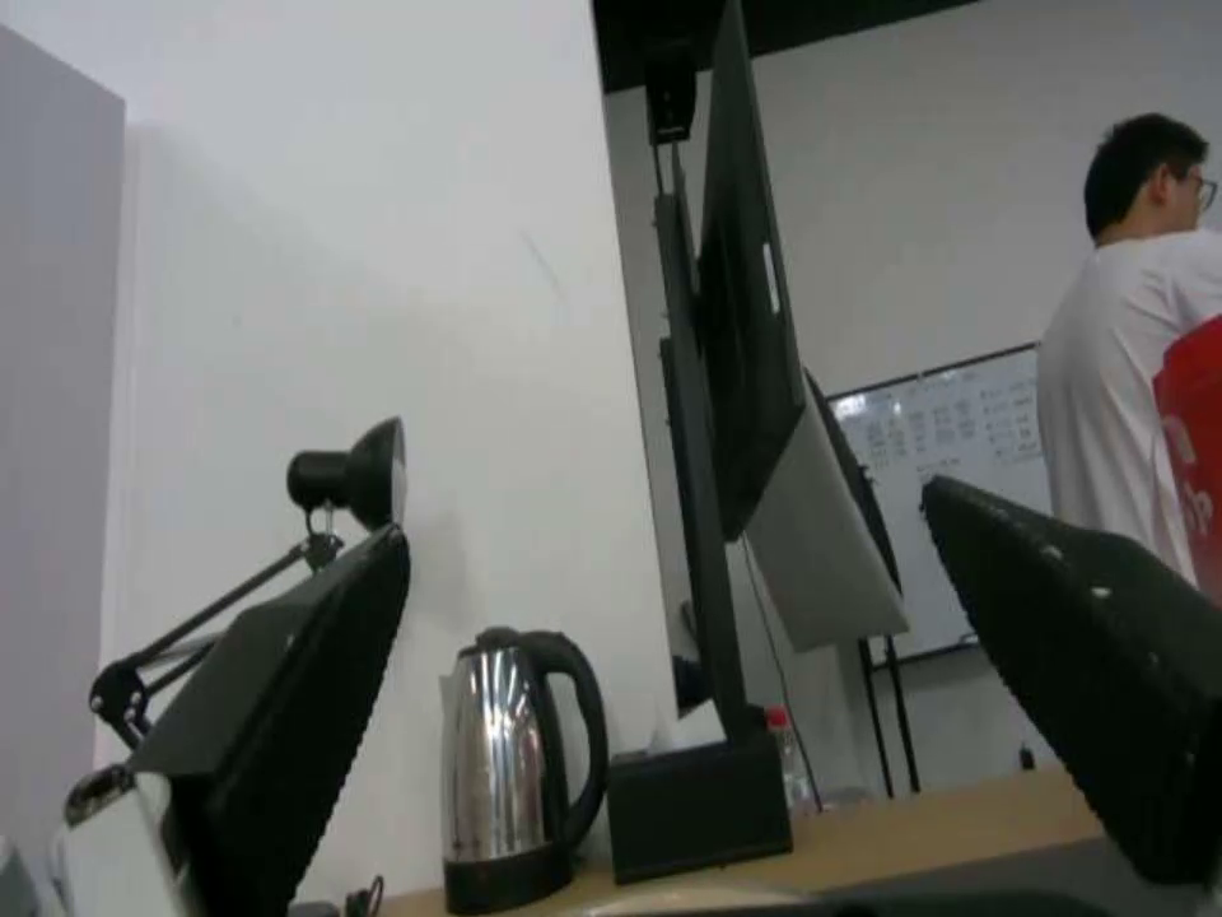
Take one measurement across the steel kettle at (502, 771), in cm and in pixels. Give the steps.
Real size ≈ 19.3 cm
Opposite edges: (442, 771), (606, 771)
Size in pixels = 606 − 442 = 164 px
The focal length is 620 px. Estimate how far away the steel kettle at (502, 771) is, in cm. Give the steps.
Distance from the camera = focal length × real size ÷ size in pixels = 620 × 19.3 ÷ 164 = 73.0 cm
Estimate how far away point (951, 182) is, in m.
2.971
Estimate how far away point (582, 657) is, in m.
0.765
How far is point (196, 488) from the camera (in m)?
0.914
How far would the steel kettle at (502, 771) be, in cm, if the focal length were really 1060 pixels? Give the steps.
Distance from the camera = focal length × real size ÷ size in pixels = 1060 × 19.3 ÷ 164 = 124.7 cm
